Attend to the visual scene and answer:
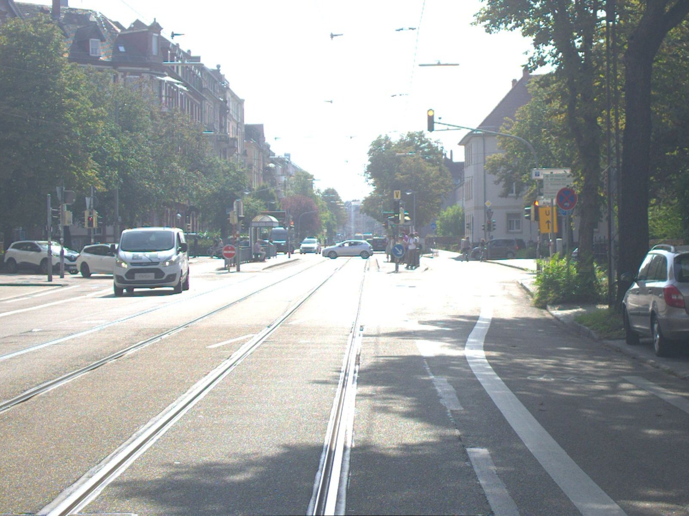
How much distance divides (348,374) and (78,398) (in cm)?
361

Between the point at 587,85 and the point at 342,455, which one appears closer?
the point at 342,455

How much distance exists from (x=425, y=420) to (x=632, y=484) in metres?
3.29

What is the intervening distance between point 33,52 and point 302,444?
7029cm

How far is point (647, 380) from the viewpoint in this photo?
17.0 m

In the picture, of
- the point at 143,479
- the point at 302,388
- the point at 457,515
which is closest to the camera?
the point at 457,515

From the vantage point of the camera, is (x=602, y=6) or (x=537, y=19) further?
(x=537, y=19)

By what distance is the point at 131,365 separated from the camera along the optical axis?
1787 centimetres

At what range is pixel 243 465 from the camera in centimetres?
995

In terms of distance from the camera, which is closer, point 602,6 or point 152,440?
point 152,440

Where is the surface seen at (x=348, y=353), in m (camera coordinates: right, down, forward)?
(0.05, 1.26, 19.55)

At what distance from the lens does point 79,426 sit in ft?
39.4

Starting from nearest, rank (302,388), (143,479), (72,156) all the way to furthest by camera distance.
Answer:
(143,479) < (302,388) < (72,156)

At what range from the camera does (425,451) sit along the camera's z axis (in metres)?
10.6

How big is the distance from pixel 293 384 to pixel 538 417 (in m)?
3.46

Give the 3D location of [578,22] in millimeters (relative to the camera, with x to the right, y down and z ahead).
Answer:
(5265, -5274, 33126)

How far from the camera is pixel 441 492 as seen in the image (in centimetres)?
889

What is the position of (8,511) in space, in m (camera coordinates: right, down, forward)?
(-1.88, 1.41, 8.28)

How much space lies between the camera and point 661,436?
1175 cm

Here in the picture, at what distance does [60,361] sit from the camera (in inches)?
730

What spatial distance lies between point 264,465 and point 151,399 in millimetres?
4296

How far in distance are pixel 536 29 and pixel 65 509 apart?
106 ft

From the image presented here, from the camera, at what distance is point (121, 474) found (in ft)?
31.5
